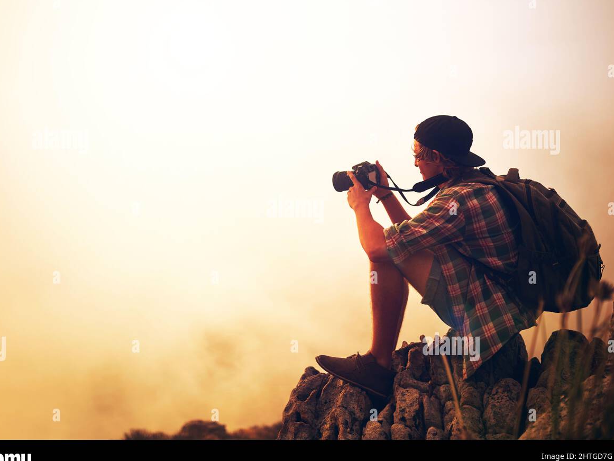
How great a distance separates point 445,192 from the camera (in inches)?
151

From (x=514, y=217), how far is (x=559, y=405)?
1049mm

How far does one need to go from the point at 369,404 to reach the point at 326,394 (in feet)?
1.21

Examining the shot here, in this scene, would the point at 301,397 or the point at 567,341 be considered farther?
the point at 301,397

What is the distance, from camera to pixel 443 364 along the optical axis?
13.6ft

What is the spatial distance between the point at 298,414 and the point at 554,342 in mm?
1712

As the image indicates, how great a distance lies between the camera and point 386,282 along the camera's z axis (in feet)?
13.2

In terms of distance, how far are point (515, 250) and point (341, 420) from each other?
1.49 meters

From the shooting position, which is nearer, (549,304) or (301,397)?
(549,304)

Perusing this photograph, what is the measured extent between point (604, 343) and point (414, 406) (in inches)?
63.7

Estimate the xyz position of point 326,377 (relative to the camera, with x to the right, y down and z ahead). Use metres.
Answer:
(0.14, 1.04, 4.71)

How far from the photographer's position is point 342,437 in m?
4.07

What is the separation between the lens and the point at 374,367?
4207 mm

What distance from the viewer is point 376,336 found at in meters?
4.15

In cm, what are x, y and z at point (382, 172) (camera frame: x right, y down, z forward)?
(48, -37, 426)

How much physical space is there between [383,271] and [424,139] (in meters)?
0.84

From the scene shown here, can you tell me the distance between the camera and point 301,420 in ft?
14.7

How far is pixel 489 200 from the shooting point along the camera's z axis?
12.4 ft

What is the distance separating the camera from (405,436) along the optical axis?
12.8 feet
